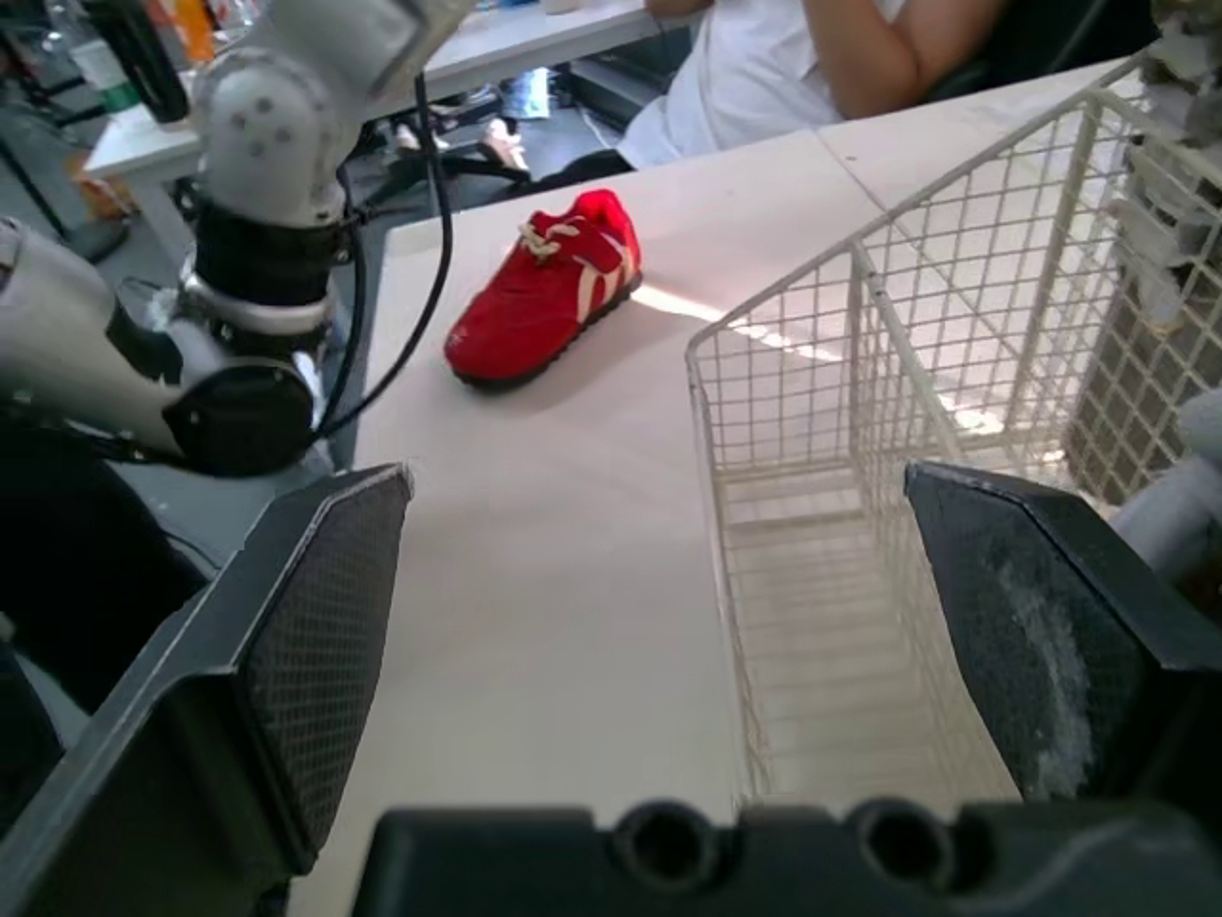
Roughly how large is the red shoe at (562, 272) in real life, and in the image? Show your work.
Real size ≈ 15.5 cm
Edges: (453, 368), (627, 216)
Size in the image = √((627 − 453)² + (368 − 216)²) = 231 px
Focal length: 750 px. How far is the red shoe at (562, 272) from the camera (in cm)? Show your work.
Depth = focal length × real size / size in the image = 750 × 15.5 / 231 = 50.3 cm
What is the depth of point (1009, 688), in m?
0.07
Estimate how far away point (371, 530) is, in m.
0.09
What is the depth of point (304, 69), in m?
0.28
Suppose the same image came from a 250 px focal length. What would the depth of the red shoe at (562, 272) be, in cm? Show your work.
Depth = focal length × real size / size in the image = 250 × 15.5 / 231 = 16.8 cm
